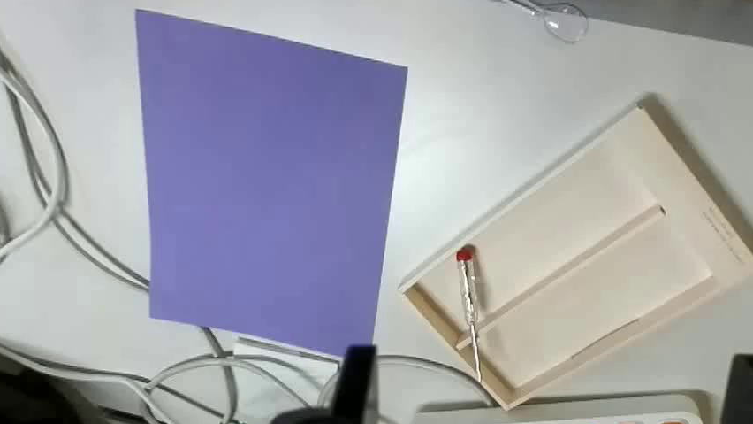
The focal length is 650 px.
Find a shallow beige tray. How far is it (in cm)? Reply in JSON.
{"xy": [686, 201], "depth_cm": 55.7}
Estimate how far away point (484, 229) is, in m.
0.63
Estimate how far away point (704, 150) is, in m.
0.56
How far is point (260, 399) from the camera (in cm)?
79.1
